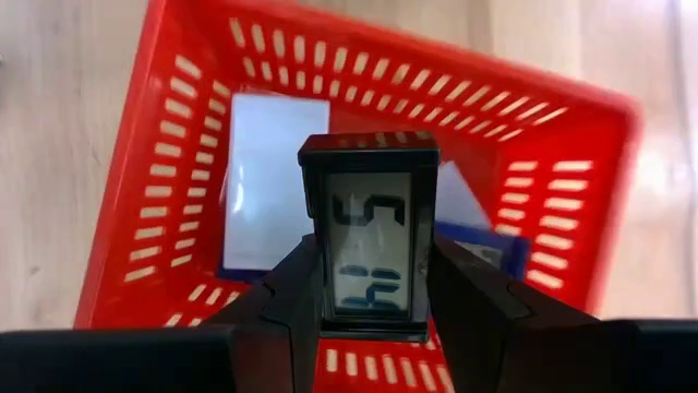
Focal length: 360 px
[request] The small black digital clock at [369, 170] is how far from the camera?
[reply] 0.088 m
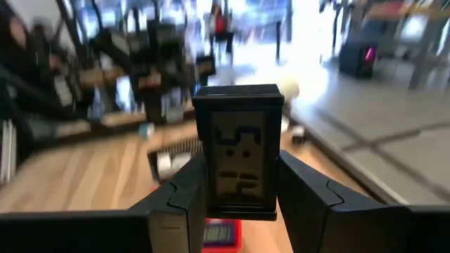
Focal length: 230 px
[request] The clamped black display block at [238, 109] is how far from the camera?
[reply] 0.088 m
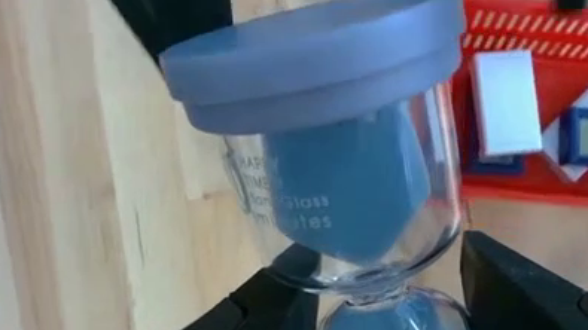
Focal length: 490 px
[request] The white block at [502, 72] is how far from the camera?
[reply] 0.288 m
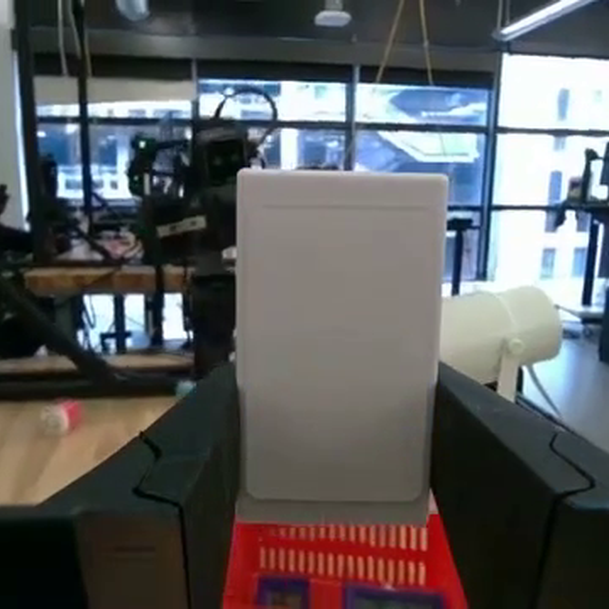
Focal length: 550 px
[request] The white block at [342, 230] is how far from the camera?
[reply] 0.093 m
